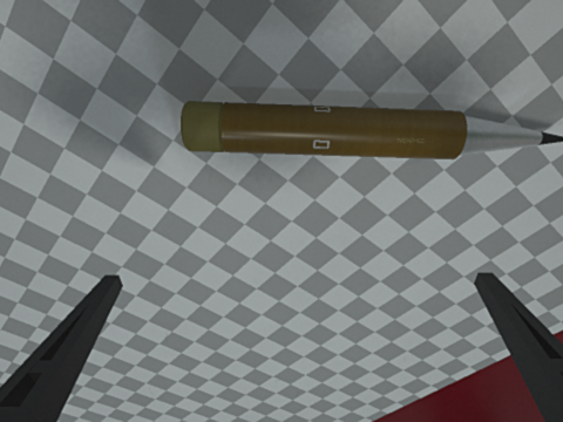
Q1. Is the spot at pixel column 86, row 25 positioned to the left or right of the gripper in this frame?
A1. Left

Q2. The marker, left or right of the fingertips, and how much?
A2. Right: 1.6 cm

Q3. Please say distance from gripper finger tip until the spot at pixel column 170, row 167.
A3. Approximately 7.3 cm

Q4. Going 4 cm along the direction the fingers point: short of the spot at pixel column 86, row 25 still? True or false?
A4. True

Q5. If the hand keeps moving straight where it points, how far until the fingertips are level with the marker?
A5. Approximately 3.9 cm

